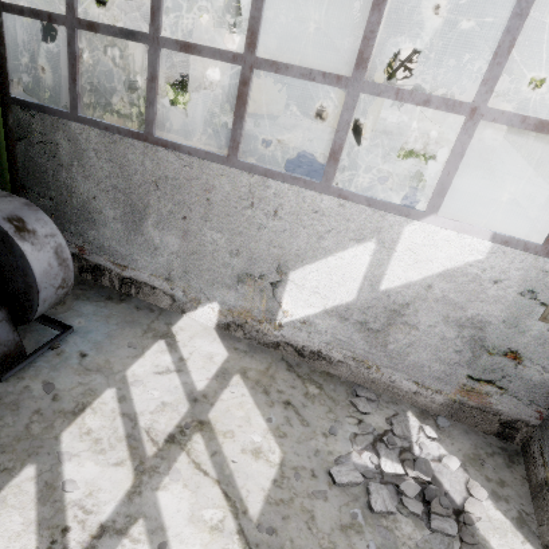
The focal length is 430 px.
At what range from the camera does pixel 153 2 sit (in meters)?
5.59

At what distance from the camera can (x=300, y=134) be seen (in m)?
25.8

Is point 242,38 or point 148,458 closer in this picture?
point 148,458

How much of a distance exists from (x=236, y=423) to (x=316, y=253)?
2547mm

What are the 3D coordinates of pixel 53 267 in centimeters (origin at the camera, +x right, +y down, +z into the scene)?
(-278, -7, 516)

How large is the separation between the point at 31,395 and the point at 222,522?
2836mm

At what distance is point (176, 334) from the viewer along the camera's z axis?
670 cm

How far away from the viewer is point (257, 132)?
2402 centimetres

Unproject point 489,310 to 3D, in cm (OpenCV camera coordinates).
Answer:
(266, 50, 570)

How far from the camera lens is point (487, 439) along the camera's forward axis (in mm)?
6213

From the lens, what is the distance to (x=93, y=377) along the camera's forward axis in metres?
5.44

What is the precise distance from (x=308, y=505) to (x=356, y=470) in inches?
31.7

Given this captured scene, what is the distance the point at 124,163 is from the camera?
6474 mm

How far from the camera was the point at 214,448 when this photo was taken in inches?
192

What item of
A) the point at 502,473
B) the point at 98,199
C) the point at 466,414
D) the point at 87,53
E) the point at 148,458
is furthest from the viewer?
the point at 87,53

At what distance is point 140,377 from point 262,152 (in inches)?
627

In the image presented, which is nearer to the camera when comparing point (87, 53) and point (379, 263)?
point (379, 263)

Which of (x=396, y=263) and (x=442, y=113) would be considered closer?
(x=396, y=263)

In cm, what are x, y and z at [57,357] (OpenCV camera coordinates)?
(-304, 116, 561)

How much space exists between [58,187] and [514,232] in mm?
15428

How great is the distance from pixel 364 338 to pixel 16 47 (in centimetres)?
1814

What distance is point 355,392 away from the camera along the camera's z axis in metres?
6.44

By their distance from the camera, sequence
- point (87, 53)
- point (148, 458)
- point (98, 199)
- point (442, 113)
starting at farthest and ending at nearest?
point (442, 113) → point (87, 53) → point (98, 199) → point (148, 458)
